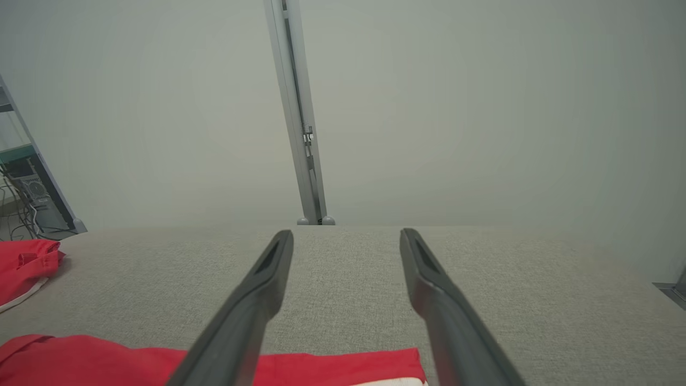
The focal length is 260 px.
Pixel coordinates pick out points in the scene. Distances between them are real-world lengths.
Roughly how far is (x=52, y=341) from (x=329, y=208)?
1.938ft

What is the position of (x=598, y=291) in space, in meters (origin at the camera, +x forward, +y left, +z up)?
(0.273, -0.279, -0.109)

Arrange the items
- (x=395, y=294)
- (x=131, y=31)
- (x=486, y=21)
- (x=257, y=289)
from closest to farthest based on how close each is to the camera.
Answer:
(x=257, y=289), (x=395, y=294), (x=486, y=21), (x=131, y=31)

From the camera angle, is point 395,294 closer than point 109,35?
Yes

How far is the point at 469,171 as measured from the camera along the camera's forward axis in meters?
0.650

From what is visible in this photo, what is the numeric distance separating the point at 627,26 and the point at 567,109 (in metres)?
0.180

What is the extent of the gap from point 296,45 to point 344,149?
0.884ft

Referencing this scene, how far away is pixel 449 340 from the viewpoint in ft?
0.207

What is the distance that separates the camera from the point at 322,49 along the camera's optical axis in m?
0.610

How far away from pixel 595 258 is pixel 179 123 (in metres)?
0.926

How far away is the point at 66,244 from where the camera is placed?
0.506 meters

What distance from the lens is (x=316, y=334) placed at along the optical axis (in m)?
0.247

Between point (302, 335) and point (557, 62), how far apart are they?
688mm

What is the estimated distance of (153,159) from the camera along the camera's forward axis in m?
0.796

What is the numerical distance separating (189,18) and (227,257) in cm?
60.2

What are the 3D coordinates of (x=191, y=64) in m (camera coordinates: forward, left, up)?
(0.666, 0.384, 0.326)

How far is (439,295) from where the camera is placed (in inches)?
2.96

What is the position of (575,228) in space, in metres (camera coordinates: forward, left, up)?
(0.645, -0.588, -0.093)

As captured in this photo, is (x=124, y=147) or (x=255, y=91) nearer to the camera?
(x=255, y=91)

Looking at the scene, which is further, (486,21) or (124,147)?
(124,147)

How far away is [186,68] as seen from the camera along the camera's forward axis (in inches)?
26.44

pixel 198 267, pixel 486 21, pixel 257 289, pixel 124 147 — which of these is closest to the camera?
pixel 257 289

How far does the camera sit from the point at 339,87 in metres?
0.635
